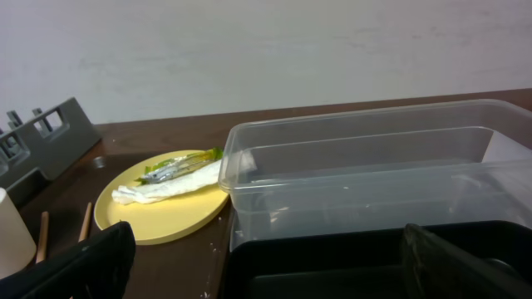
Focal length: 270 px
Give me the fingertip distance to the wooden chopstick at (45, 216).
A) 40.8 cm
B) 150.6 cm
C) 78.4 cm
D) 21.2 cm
A
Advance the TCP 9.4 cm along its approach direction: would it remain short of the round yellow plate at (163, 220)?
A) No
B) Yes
B
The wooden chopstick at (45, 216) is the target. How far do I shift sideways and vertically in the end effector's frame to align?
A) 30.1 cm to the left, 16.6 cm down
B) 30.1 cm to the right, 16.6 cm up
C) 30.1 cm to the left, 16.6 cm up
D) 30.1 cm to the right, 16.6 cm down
A
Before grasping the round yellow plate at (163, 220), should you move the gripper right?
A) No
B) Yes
A
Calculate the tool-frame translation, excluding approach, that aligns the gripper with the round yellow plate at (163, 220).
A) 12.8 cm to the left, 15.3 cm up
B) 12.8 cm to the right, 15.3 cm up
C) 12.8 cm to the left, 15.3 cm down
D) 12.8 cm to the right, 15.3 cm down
C
